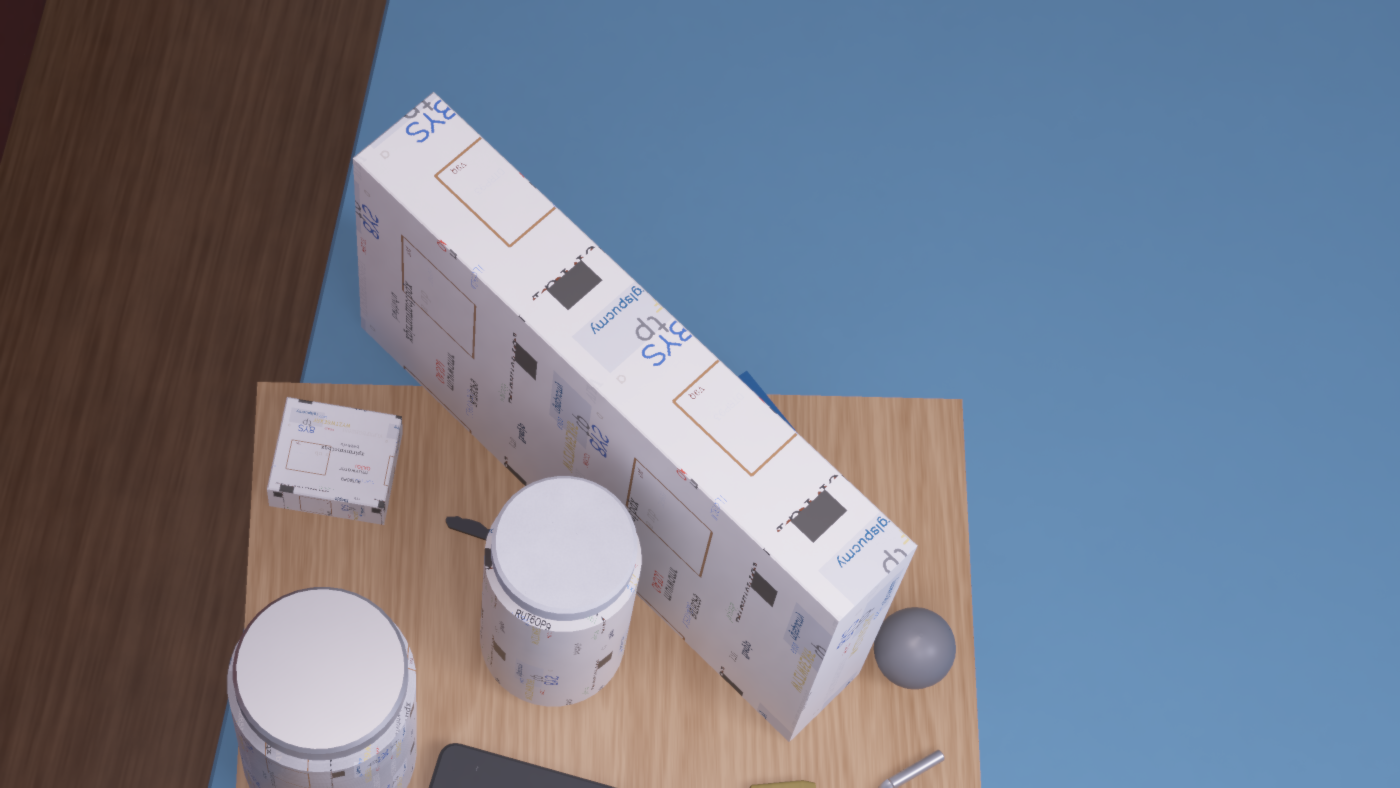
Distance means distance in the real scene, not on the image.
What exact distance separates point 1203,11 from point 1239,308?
191mm

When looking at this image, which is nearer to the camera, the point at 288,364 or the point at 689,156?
the point at 689,156

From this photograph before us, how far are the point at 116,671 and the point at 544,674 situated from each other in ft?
2.686

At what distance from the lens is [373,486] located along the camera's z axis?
1526mm

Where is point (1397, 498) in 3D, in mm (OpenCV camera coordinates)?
(383, 57, 1604)

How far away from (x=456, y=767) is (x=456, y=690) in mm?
46

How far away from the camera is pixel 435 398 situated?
1575mm

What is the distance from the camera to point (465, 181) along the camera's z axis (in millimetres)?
1405

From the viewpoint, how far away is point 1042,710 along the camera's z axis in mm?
1539

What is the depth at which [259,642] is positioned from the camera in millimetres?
1366

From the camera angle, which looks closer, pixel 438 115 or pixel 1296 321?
pixel 438 115

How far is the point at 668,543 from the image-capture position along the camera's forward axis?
4.740 feet

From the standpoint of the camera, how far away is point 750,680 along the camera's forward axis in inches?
58.91

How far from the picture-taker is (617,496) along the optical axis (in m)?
1.455

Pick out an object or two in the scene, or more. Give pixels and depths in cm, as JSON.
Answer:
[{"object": "ball", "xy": [914, 648], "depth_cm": 150.2}, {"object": "box", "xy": [335, 461], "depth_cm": 153.0}]

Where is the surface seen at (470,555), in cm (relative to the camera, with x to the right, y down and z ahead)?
(-12.1, 8.5, 154.4)

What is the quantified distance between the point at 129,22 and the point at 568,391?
1125mm

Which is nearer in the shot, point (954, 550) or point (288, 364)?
point (954, 550)
